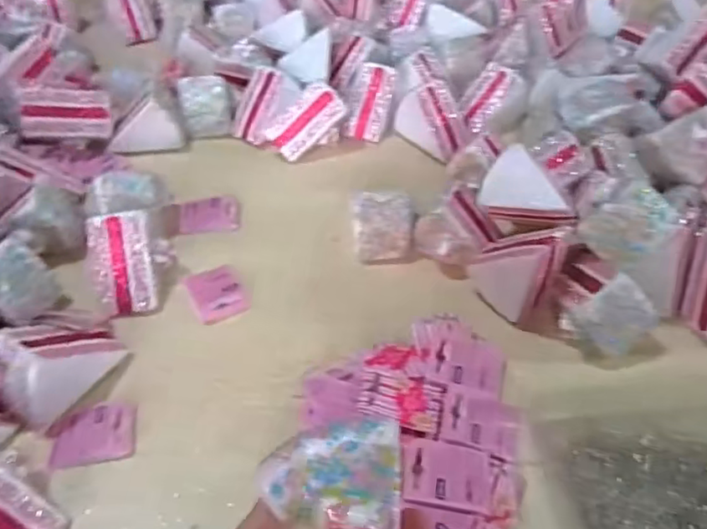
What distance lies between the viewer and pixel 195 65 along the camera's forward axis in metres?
0.77

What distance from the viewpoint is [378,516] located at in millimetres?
247

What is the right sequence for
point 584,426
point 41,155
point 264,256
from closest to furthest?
point 584,426
point 264,256
point 41,155

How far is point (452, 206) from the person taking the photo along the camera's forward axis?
0.54 meters

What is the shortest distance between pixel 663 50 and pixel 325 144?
40.9 centimetres

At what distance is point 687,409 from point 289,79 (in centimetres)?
50.6

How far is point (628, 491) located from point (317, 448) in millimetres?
280

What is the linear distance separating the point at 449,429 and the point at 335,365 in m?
0.10

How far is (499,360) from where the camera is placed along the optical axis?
488 millimetres

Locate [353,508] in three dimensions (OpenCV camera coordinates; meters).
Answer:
(0.000, 0.100, 0.245)

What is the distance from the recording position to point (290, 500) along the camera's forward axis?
253 mm

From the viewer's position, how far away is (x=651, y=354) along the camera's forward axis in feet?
1.70

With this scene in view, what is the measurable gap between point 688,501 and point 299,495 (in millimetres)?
308

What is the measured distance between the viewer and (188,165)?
646mm

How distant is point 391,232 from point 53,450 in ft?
1.05

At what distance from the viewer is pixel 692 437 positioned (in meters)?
0.47

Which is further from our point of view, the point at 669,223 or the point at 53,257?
the point at 53,257

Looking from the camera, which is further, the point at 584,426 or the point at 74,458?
the point at 584,426

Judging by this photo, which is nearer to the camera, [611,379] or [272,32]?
[611,379]

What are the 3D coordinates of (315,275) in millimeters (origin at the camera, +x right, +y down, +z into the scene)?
(-36, 10, 566)

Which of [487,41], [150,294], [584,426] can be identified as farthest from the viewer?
[487,41]

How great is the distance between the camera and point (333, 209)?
622 mm

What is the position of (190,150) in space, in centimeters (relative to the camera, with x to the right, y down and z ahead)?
(-18.1, -12.7, 67.1)
